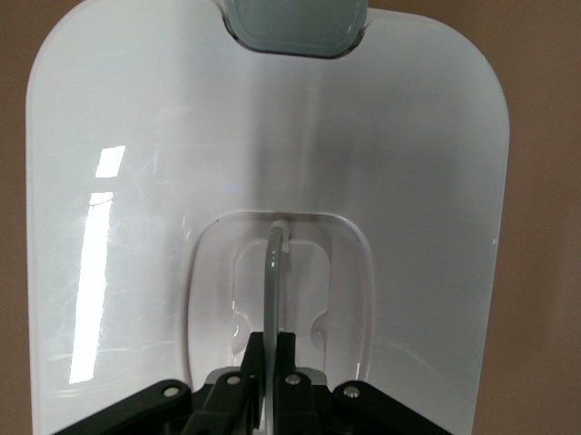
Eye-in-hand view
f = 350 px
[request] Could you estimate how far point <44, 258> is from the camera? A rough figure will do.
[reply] Approximately 17 centimetres
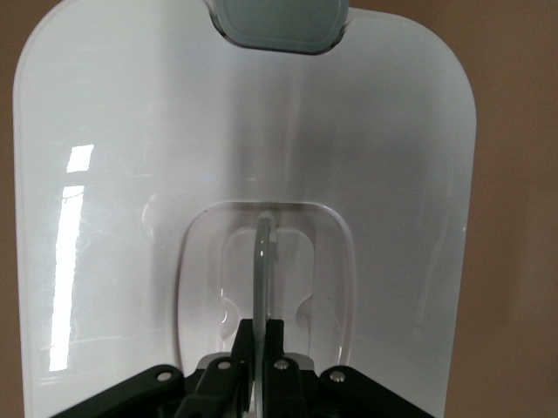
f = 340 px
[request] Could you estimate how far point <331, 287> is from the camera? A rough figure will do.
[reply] Approximately 20 centimetres
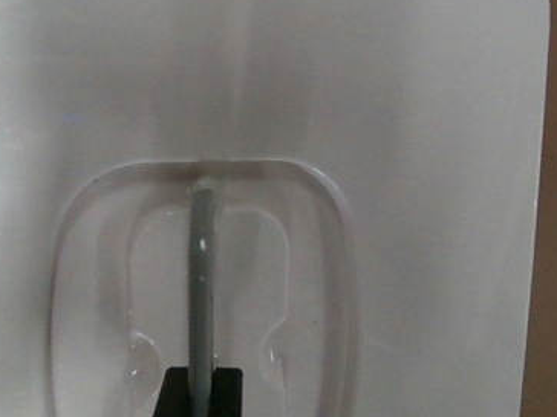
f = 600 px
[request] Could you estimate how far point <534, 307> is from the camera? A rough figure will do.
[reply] Approximately 54 centimetres
